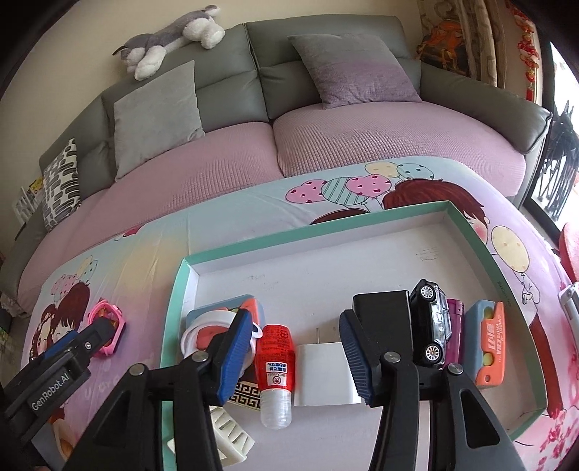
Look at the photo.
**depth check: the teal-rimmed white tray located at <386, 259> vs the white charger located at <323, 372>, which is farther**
The teal-rimmed white tray

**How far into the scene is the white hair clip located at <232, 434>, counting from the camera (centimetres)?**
10.8 cm

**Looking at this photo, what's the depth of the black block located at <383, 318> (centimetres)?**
13.5 cm

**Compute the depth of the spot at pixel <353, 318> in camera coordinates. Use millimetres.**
96 mm

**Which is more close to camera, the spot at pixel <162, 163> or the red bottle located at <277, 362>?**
The red bottle located at <277, 362>

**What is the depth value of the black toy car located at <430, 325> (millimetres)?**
121 mm

